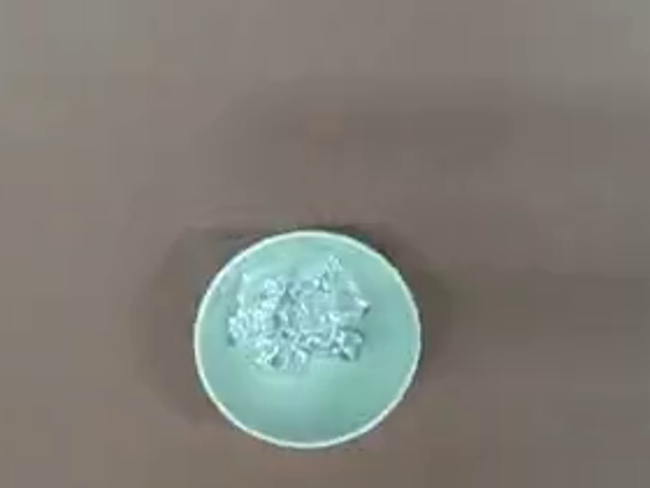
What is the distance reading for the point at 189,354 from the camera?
52.7 centimetres

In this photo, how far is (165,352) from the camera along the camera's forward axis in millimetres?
526

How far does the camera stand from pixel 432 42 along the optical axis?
1.658 ft

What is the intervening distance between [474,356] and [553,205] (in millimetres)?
100

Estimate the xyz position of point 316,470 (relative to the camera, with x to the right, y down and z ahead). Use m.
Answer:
(-0.005, 0.140, 0.549)

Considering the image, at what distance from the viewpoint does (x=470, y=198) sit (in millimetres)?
524

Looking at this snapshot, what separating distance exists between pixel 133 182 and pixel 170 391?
12.6 cm

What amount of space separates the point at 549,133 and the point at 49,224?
287mm

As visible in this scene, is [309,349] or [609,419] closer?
[309,349]

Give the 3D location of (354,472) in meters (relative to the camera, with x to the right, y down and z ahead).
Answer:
(0.017, 0.142, 0.551)

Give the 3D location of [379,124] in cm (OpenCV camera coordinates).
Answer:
(3.0, -6.6, 51.1)

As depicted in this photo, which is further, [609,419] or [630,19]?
[609,419]

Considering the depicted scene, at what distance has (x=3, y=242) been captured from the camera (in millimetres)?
504

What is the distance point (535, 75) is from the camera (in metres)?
0.514

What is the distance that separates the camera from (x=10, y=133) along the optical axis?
1.617 feet

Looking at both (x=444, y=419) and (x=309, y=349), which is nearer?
(x=309, y=349)

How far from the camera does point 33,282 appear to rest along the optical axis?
51.0 centimetres

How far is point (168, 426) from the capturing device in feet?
1.755

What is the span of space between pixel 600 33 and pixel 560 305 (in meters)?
0.156

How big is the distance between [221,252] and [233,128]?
0.230 feet
